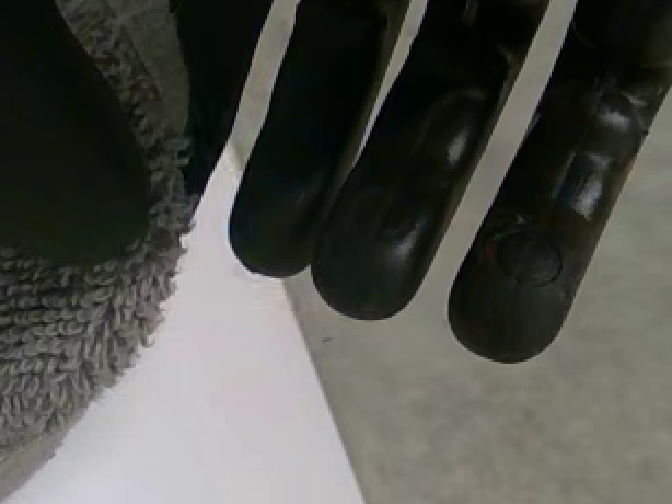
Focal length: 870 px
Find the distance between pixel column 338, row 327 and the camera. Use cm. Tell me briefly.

Pixel column 338, row 327 sits about 58.4 cm away.

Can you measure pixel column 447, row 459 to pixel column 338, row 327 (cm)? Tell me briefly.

That's roughly 11.4 cm.

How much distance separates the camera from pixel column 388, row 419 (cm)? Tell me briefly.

58.2 cm from the camera.

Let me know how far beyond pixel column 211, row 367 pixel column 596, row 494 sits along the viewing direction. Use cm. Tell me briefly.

Pixel column 596, row 494 is 9.6 cm farther back.

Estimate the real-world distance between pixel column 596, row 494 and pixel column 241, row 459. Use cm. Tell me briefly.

About 24.0 cm.

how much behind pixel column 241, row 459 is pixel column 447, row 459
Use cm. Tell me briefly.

About 12.4 cm further away.

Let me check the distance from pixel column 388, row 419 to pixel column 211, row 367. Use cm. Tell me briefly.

That's roughly 17.2 cm.

